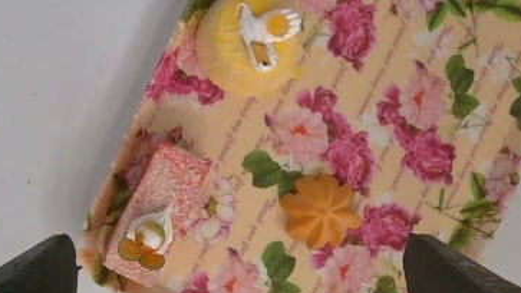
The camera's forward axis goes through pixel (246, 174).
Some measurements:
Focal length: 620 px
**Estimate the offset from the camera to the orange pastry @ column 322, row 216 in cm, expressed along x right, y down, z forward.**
(4.0, 2.2, 33.1)

